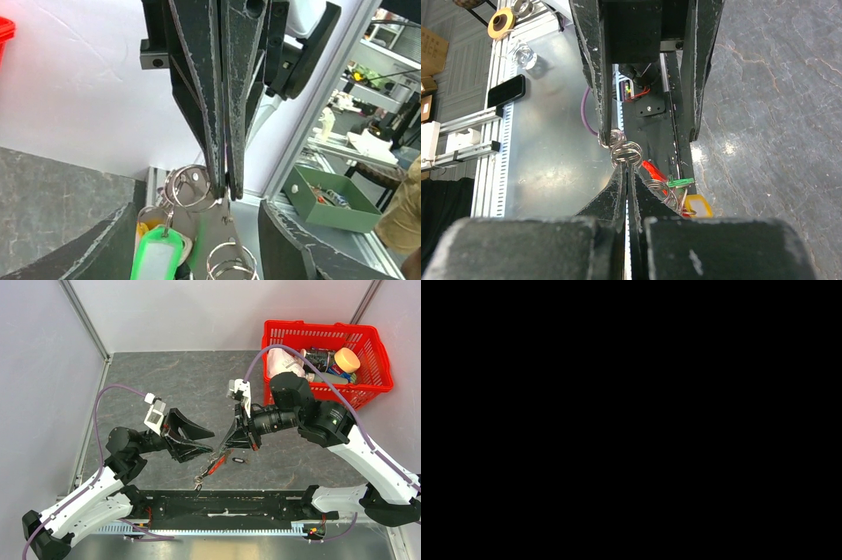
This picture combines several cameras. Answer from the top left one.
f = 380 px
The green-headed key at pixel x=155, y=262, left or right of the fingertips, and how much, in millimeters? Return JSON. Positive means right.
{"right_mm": -21}

